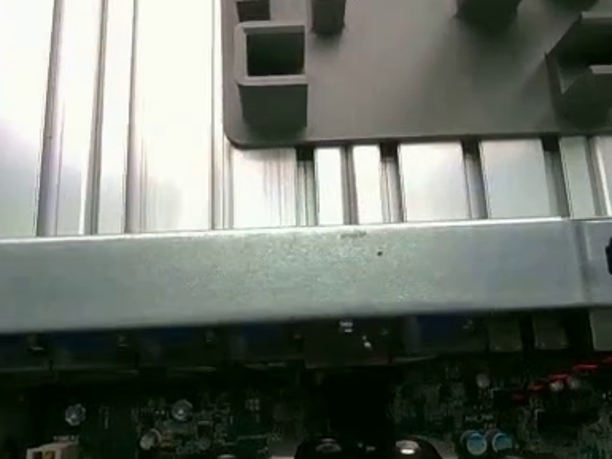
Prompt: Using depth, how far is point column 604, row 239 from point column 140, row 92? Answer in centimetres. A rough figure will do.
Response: 24 centimetres

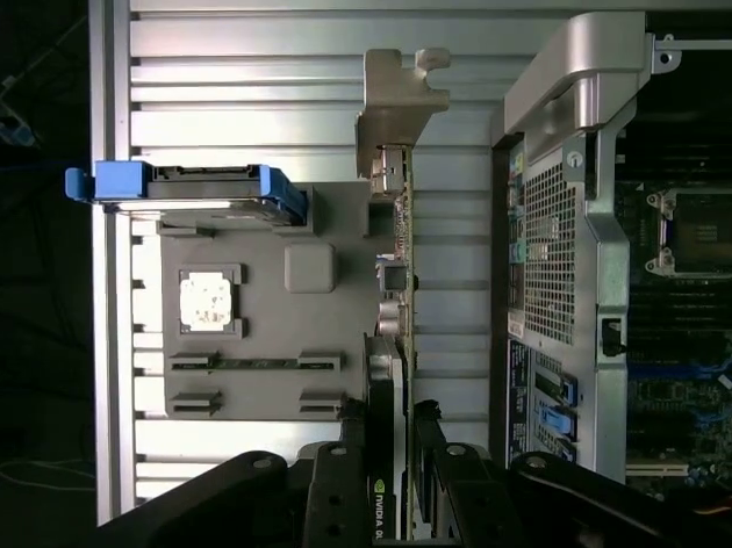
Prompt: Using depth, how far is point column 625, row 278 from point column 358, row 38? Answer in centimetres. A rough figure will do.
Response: 30 centimetres

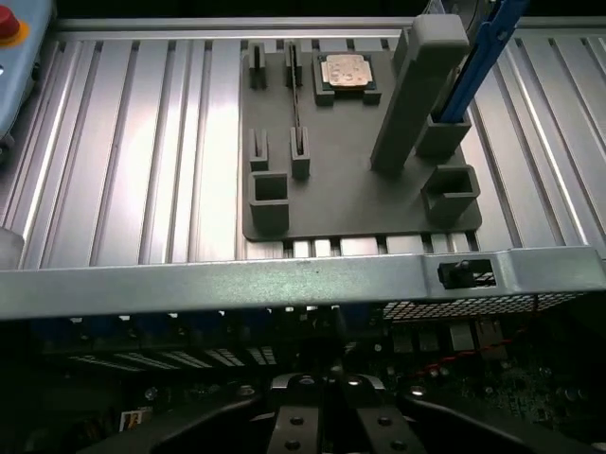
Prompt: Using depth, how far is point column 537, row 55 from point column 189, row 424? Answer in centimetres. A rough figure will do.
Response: 52 centimetres

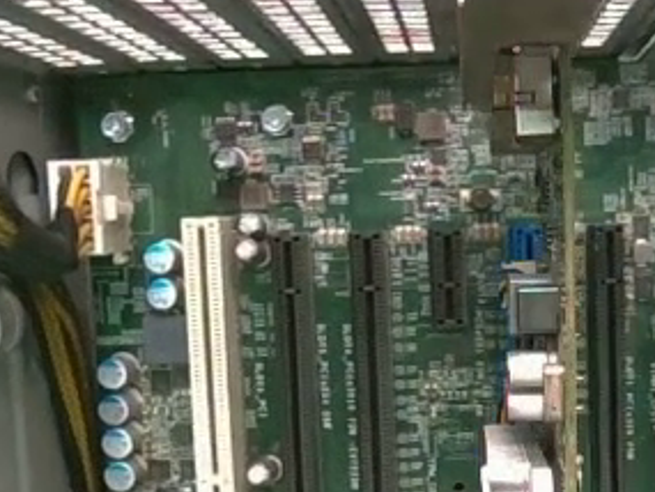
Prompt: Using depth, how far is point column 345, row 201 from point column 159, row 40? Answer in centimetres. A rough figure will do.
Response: 6 centimetres

